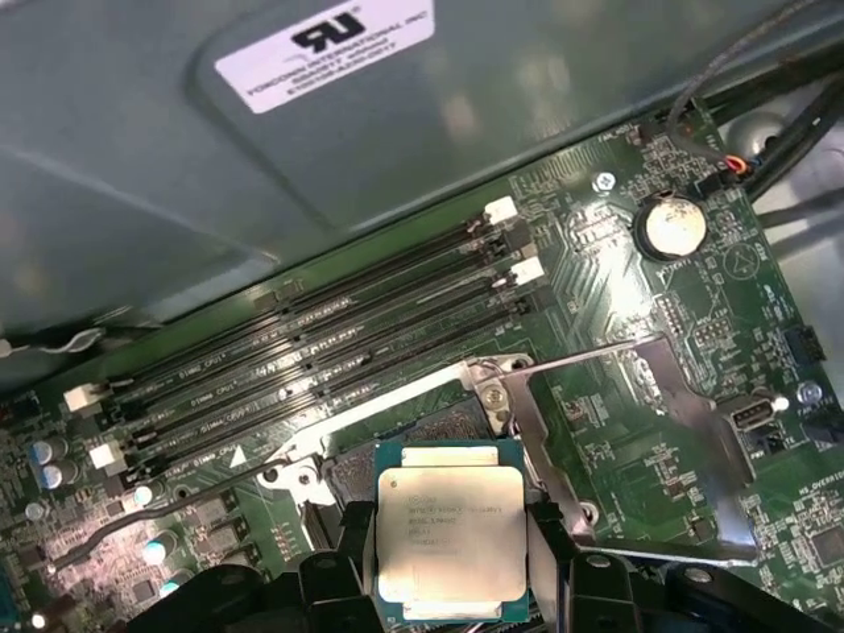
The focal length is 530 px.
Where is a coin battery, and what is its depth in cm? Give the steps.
Location: (670, 224)
Endpoints: (661, 193), (677, 258)
Span in the image = sqrt((677 - 661)**2 + (258 - 193)**2) = 67 px
True span ~ 2.2 cm
Depth = focal length * true span / span in the image = 530 * 2.2 / 67 = 17.4 cm
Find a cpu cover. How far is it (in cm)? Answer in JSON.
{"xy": [621, 443], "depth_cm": 17.9}
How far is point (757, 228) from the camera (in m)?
0.179
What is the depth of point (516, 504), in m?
0.151
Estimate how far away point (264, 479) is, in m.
0.181
